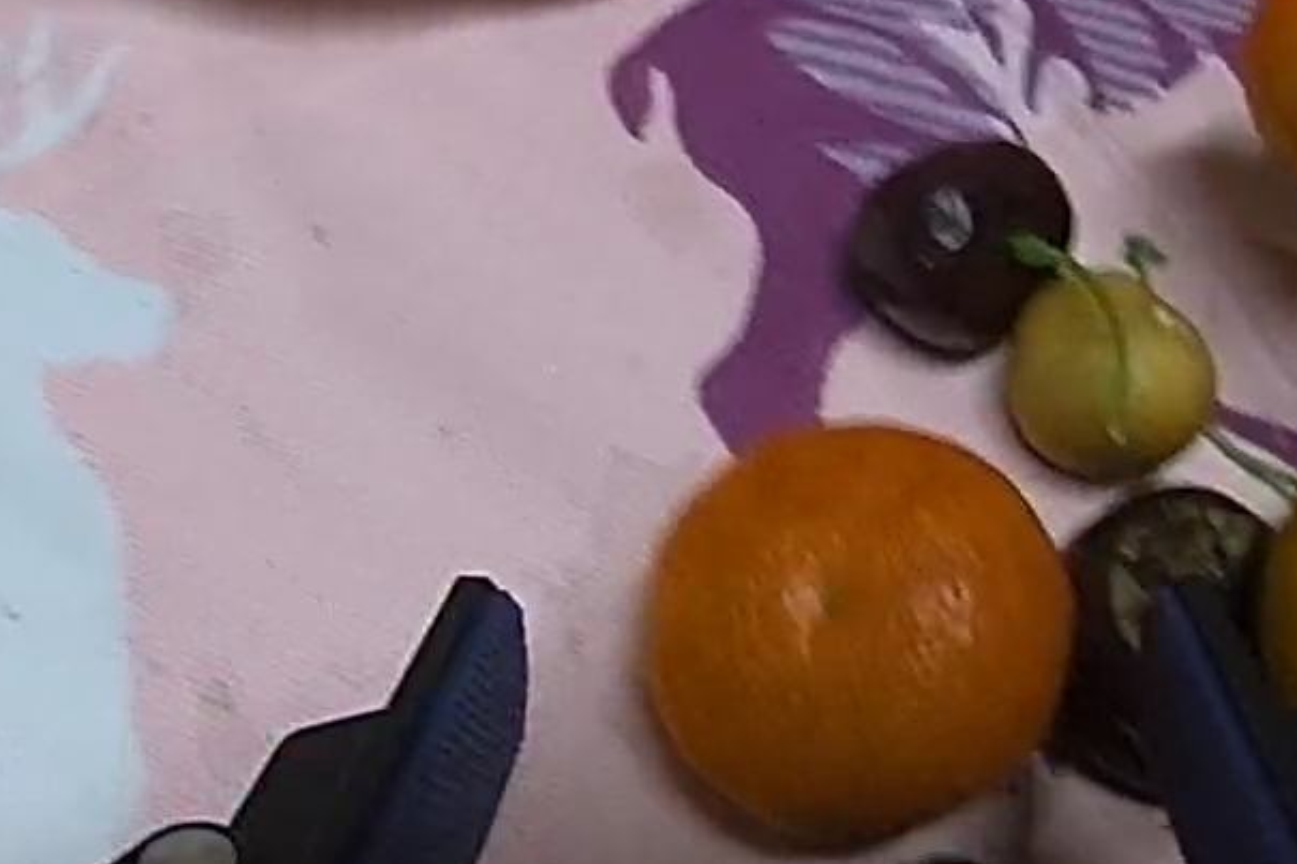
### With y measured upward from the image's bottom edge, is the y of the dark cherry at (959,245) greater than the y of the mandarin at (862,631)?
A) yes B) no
A

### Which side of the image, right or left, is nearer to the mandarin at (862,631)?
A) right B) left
A

